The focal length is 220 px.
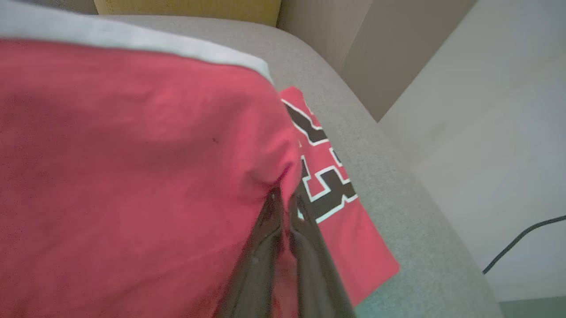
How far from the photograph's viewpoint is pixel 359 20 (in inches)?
11.99

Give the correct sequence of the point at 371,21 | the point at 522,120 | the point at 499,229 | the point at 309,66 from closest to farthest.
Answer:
the point at 309,66 < the point at 371,21 < the point at 522,120 < the point at 499,229

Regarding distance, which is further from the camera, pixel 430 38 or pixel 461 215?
pixel 461 215

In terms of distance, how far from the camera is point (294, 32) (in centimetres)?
42.0

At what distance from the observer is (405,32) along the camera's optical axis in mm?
353

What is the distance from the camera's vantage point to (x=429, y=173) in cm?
52.2

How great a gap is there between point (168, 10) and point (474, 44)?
53.8cm

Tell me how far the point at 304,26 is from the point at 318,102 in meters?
0.258

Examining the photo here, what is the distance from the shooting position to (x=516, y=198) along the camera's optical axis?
15.09 inches

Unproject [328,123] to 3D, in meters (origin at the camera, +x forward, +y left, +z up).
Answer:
(0.212, -0.044, 0.051)

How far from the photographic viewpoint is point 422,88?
0.489 m

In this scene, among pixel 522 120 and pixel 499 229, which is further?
pixel 499 229

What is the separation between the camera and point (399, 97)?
0.538 meters

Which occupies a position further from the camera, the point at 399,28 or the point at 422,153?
the point at 422,153

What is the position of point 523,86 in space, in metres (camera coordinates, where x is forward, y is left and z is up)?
(0.342, -0.403, 0.152)

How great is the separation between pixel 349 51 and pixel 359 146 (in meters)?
0.213

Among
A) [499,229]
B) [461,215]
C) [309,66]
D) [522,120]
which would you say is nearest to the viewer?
[309,66]

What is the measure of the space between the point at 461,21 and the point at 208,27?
46.3 cm

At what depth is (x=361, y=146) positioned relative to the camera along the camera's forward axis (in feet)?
0.682

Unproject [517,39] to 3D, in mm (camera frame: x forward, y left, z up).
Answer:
(333, -388, 228)

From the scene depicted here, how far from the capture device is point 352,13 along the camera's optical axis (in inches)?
12.16

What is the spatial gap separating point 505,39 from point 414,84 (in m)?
0.170

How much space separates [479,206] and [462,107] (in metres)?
0.210
